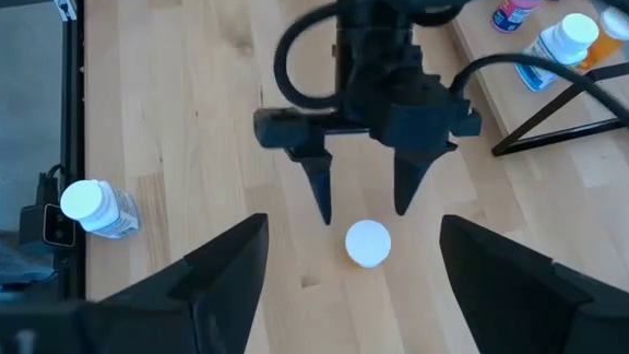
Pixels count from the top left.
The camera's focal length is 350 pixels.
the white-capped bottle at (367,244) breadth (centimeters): 4.7
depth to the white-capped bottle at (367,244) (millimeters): 358
